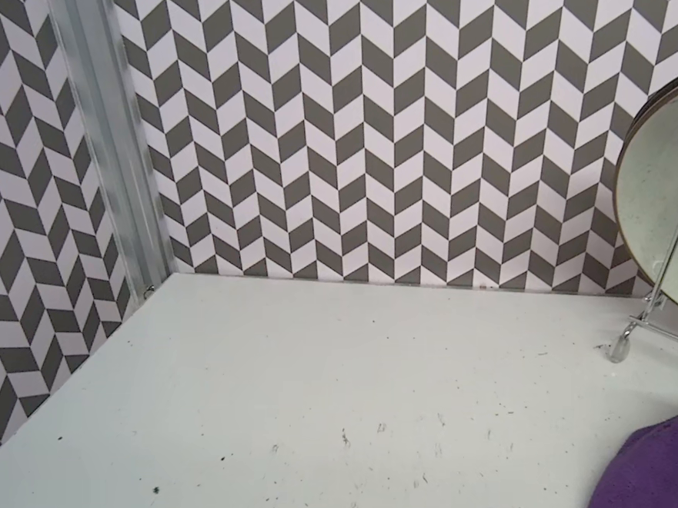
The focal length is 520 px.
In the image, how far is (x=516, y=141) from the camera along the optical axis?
43.5 cm

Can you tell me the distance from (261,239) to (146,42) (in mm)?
180

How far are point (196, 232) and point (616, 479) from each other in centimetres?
40.0

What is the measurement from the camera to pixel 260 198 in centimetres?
48.8

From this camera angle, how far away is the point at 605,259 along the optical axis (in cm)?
46.1

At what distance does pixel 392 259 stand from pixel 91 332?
0.277 meters

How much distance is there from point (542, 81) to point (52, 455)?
0.427 metres

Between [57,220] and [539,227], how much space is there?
40.6 cm

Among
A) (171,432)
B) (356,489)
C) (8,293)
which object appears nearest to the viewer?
(356,489)

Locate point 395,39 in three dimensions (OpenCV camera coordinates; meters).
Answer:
(0.048, -0.157, 0.418)

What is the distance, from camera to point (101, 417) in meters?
0.346

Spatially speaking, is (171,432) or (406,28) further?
(406,28)

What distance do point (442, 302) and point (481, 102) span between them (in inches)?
6.29

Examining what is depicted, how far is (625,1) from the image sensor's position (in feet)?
1.256

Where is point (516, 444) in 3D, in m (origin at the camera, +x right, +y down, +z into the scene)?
(0.107, 0.108, 0.296)

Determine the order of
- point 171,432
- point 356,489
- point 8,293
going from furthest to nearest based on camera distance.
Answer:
point 8,293 > point 171,432 > point 356,489

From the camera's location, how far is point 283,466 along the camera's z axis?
0.973 ft

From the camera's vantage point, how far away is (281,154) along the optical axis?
0.469 metres

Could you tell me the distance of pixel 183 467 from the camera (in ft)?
0.991

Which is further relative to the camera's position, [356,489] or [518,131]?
[518,131]

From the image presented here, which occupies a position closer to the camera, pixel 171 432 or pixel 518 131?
pixel 171 432

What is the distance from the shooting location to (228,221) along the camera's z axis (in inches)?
19.74

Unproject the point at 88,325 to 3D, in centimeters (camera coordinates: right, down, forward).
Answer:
(-21.4, 6.0, 45.9)
